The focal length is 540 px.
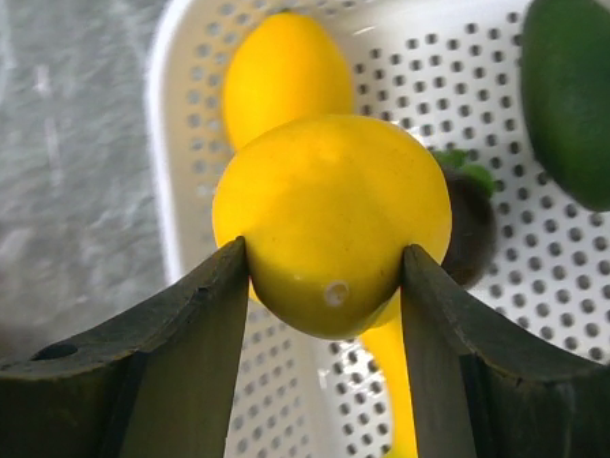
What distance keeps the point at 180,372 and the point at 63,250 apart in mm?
354

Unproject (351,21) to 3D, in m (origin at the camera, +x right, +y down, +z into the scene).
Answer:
(0.026, -0.115, 0.289)

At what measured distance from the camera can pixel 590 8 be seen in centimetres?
21.0

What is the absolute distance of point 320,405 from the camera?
32.3 cm

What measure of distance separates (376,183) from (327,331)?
1.70 inches

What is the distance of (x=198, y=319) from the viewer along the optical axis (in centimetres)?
10.0

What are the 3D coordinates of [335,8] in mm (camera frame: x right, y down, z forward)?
(16, -118, 278)

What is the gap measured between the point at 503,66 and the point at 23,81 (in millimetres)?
348

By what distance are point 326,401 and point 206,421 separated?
228mm

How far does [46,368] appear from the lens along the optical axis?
0.218 ft

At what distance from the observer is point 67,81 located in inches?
15.44

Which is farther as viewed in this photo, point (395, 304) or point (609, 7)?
point (609, 7)

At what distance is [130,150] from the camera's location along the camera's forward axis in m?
0.373

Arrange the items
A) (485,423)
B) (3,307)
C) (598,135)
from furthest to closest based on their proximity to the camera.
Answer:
(3,307) > (598,135) > (485,423)

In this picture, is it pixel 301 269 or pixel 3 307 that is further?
pixel 3 307

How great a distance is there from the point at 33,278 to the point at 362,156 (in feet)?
1.161

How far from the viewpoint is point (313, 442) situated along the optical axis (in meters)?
0.316

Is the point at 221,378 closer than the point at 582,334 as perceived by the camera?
Yes

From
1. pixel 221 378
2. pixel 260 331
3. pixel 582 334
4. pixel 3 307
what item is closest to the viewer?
pixel 221 378

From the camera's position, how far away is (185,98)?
0.262m

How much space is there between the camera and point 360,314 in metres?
0.146

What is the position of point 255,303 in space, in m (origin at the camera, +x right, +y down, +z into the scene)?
(-0.026, 0.040, 0.295)
